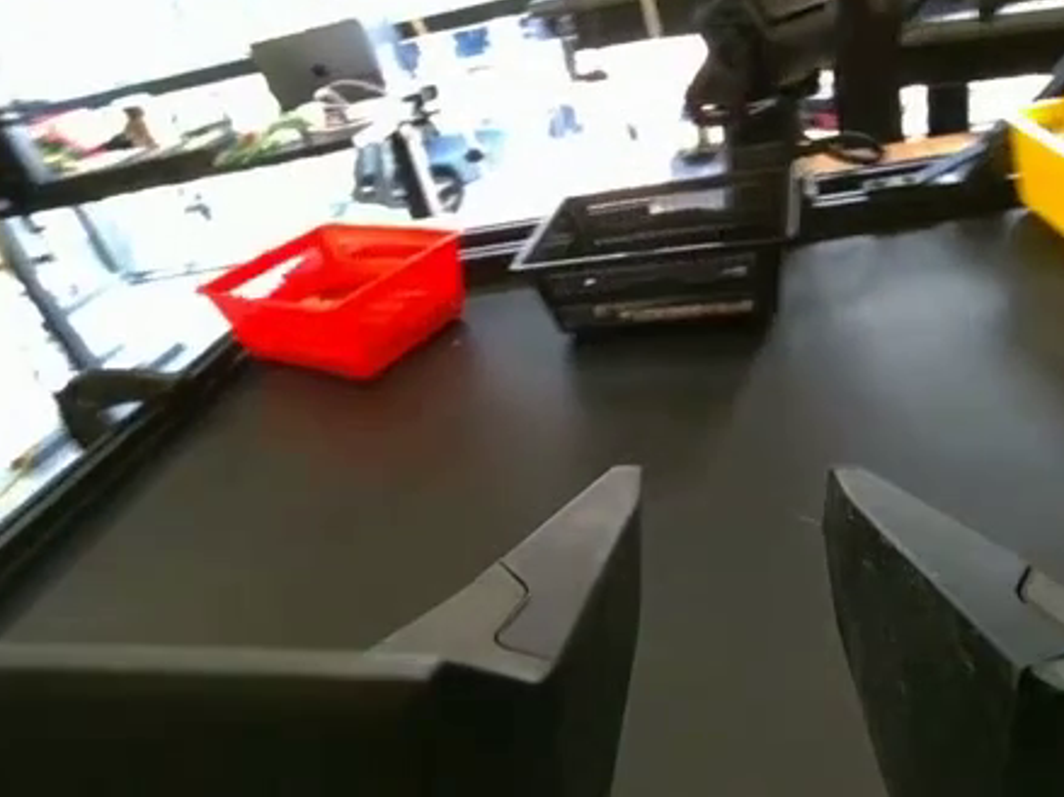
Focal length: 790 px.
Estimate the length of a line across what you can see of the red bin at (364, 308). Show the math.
Actual size ≈ 16.1 cm
Edges: (212, 301), (461, 301)
Apparent size = 461 − 212 = 249 px
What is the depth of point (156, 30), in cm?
302.1
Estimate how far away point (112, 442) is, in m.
0.434
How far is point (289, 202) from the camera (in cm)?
319.6
